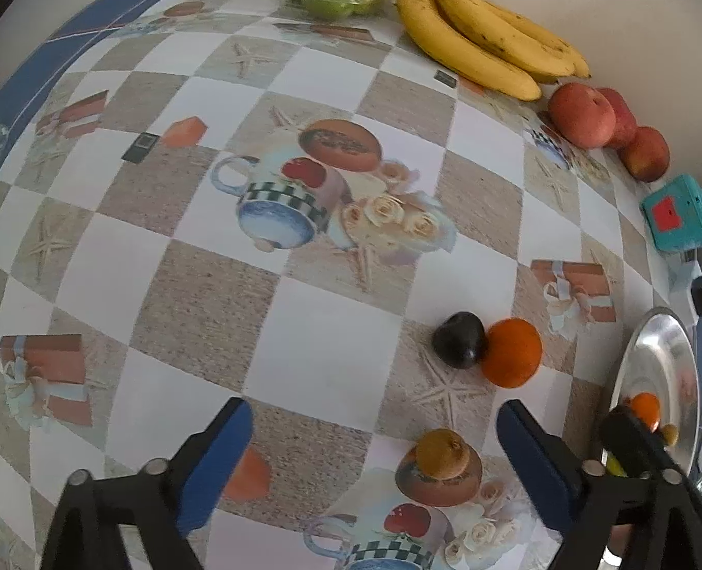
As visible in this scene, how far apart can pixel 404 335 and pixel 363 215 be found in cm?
6.9

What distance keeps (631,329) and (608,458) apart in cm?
12.2

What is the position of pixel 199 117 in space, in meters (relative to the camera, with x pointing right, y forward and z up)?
(-0.102, 0.173, 0.113)

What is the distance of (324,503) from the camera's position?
12.7 centimetres

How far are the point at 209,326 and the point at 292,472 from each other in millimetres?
80

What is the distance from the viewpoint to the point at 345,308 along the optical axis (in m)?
0.157

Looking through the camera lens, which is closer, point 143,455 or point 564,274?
point 143,455

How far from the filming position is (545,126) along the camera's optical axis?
239 millimetres

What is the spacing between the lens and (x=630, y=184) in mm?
262

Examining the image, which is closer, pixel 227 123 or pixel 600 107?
pixel 227 123

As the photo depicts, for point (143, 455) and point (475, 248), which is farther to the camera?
point (475, 248)

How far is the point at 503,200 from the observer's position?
0.643 ft

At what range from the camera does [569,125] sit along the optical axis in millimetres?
223

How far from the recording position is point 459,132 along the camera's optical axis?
205 millimetres

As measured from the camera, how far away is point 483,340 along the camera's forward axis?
0.145 m

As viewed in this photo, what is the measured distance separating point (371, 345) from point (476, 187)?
127mm

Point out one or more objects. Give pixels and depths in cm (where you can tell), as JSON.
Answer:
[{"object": "steel tray", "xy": [674, 355]}, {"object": "dark fruit", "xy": [459, 339], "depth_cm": 14.2}, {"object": "orange", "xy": [513, 353], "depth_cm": 13.5}, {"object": "small brown fruit", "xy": [443, 453], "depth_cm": 12.4}, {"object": "checked worktop", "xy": [203, 267], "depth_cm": 14.9}]

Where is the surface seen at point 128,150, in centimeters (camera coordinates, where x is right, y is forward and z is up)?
(-14.9, 15.8, 9.2)
